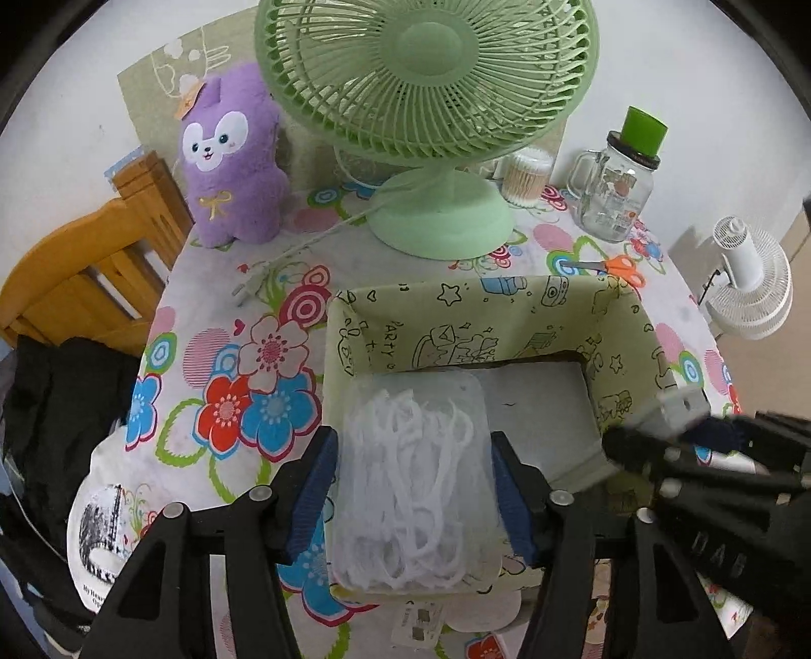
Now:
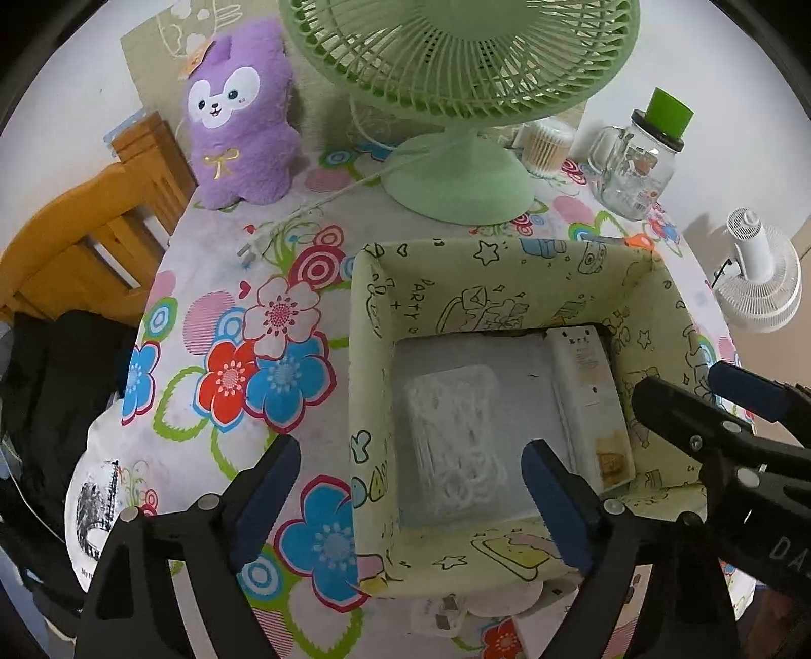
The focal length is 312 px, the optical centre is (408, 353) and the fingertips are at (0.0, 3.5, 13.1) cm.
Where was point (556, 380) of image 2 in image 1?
[529, 409]
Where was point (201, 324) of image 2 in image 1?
[199, 359]
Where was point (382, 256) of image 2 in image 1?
[354, 302]
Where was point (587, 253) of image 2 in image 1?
[549, 287]
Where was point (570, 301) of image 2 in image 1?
[539, 332]
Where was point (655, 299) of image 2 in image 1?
[624, 324]
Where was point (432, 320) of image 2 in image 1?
[407, 356]
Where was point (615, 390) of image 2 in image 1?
[591, 414]
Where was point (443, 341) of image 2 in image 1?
[420, 375]
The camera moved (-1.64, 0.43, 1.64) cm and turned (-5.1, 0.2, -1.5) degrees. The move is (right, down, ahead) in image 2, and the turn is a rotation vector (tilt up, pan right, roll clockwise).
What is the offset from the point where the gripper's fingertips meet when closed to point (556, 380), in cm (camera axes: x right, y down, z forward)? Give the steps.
Match in image 1: (529, 409)
Lens distortion: too large to triangulate
Estimated depth ≈ 20.4 cm
Right of the camera ≈ 10.5 cm
Down from the camera ≈ 1.9 cm
Offset = (right, down, depth) - fingertips = (10.5, 1.9, 20.4) - (0.0, 3.5, 13.1) = (10.5, -1.6, 7.3) cm
Between the fingers? no
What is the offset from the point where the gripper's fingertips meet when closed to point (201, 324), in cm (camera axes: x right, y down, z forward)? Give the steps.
Match in image 1: (199, 359)
Lens distortion: too large to triangulate
Estimated depth ≈ 23.4 cm
Right of the camera ≈ -18.6 cm
Down from the camera ≈ -2.6 cm
Offset = (right, down, depth) - fingertips = (-18.6, -2.6, 23.4) - (0.0, 3.5, 13.1) = (-18.6, -6.1, 10.3) cm
Between the fingers? no
